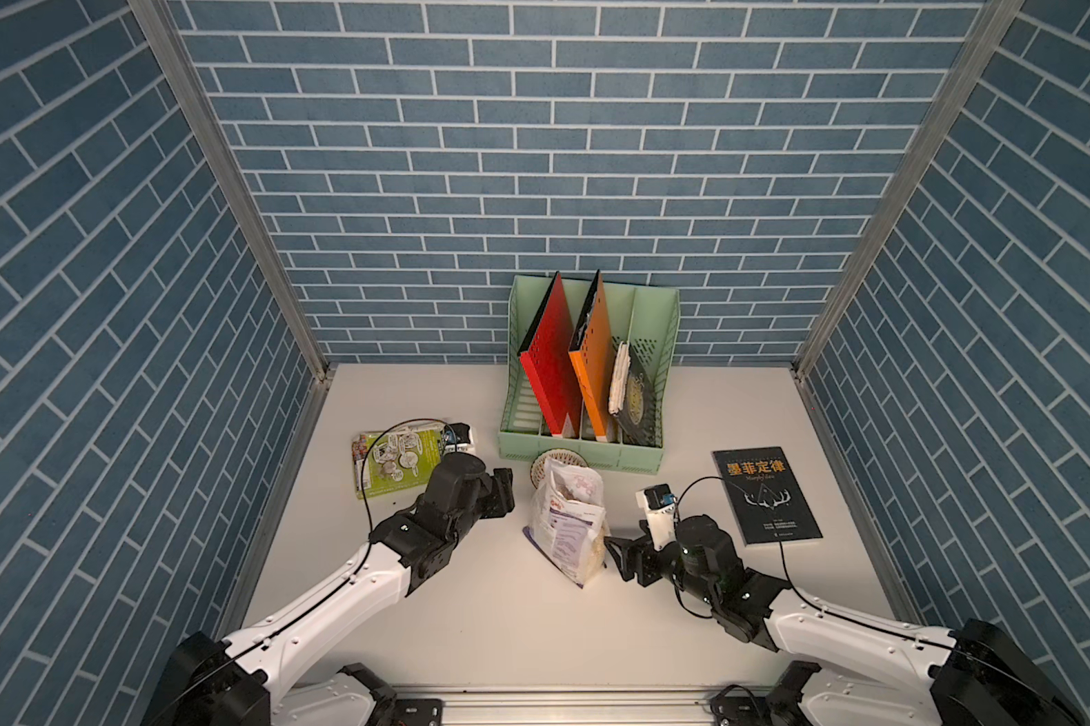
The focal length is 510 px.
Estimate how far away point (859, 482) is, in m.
1.078
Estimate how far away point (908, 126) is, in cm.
85.3
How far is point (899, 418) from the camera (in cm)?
94.7
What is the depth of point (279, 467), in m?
1.098
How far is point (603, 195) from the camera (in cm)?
93.6
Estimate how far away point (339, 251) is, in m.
1.028
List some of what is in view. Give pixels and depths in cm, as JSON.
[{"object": "red folder", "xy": [549, 363], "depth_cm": 87.6}, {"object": "dark patterned book in organizer", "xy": [640, 418], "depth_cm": 101.6}, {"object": "mint green file organizer", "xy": [648, 315], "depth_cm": 105.0}, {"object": "orange folder", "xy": [595, 363], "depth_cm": 93.5}]
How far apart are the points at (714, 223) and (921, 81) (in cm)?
35.9
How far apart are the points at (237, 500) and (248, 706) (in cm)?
64.7
